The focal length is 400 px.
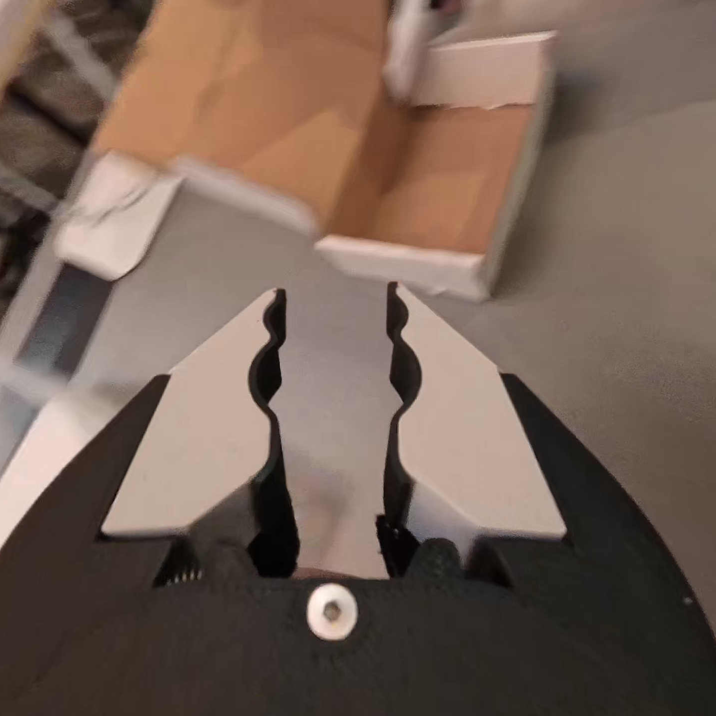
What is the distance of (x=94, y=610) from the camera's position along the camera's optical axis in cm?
5.3

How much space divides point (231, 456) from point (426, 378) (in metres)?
0.045

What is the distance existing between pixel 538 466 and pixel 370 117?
27.5 cm

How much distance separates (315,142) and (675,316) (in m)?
0.239

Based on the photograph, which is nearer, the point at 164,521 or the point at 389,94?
the point at 164,521

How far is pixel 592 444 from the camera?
23.0cm

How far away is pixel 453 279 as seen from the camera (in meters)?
0.248

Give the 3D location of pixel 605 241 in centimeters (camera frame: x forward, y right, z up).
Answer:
(24.9, 14.8, 7.1)

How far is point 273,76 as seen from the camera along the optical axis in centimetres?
25.3

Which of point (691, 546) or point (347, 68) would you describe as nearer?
point (691, 546)

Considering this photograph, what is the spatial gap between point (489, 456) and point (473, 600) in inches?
1.09

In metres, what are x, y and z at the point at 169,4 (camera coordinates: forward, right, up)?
(0.233, -0.119, 0.223)

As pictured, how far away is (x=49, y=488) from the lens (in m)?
0.066

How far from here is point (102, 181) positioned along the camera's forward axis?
46.2 cm

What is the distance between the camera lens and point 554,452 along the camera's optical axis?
0.256 feet

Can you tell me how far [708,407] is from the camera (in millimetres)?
215

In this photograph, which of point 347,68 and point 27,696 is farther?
point 347,68

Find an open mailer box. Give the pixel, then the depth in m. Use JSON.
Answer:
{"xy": [401, 267], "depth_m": 0.257}
